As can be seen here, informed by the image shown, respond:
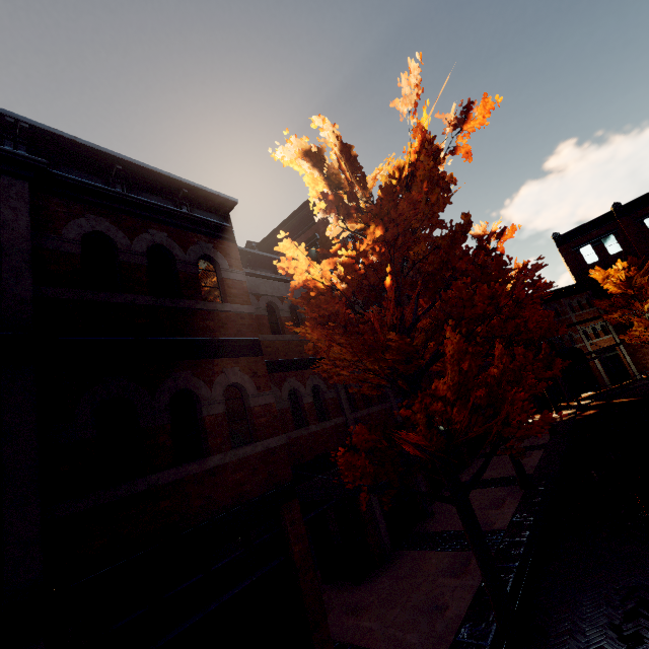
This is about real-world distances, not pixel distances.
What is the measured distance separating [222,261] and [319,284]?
7.84 ft

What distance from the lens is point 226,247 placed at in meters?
7.41

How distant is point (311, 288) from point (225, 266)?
2.03 m

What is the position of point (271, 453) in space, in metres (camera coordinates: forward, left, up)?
(6.12, 1.00, -2.44)

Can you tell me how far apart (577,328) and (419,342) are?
3068 cm

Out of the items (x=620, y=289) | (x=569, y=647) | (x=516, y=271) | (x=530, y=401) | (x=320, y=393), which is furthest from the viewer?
(x=620, y=289)

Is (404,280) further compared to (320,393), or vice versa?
(320,393)

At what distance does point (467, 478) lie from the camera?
15.0m

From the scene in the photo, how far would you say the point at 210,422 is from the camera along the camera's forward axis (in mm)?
5504

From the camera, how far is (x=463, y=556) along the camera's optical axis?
8469mm

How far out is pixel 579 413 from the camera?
22531 mm

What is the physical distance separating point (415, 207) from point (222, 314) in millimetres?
4138

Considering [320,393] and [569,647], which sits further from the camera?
[320,393]

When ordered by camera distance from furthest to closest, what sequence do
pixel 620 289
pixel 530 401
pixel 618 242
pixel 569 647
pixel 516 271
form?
pixel 618 242 > pixel 620 289 > pixel 516 271 > pixel 530 401 > pixel 569 647

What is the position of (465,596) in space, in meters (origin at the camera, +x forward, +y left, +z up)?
(6.88, -3.00, -5.77)

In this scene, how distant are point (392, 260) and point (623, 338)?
109 feet

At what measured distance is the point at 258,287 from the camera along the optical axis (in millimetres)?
9867

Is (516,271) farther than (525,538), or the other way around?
(516,271)

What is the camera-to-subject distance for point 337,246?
27.1ft

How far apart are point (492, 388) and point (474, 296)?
1827mm

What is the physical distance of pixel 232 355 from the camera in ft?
20.9

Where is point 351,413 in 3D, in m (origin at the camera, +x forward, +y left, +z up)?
(10.67, -0.88, -2.92)

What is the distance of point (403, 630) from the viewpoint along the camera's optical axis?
21.2 ft
